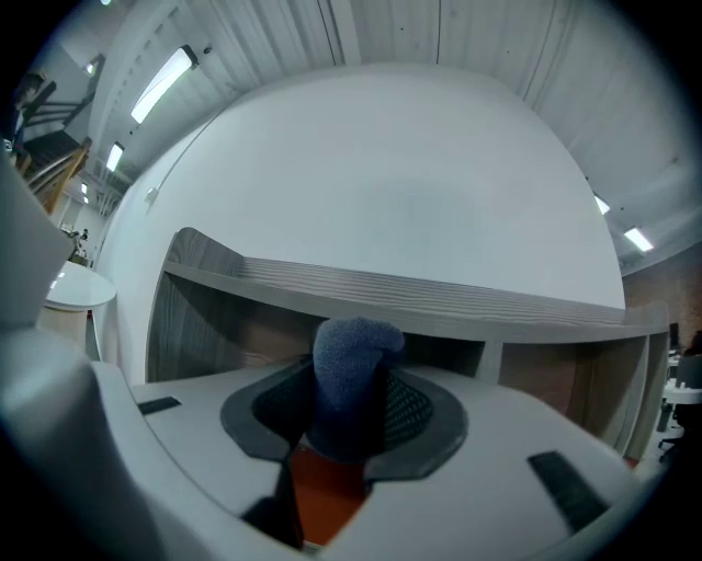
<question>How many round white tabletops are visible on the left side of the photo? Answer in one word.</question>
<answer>One</answer>
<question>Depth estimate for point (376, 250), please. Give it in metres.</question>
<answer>0.244 m</answer>
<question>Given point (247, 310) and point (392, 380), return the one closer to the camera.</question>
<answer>point (392, 380)</answer>
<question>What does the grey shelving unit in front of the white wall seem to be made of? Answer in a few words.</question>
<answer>Wood or wood-grain laminate</answer>
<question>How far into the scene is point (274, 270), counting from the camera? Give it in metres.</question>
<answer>0.247 m</answer>
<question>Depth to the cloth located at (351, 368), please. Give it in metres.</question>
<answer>0.084 m</answer>
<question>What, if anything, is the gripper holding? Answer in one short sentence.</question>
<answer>It is holding a dark blue, fuzzy piece of cloth.</answer>
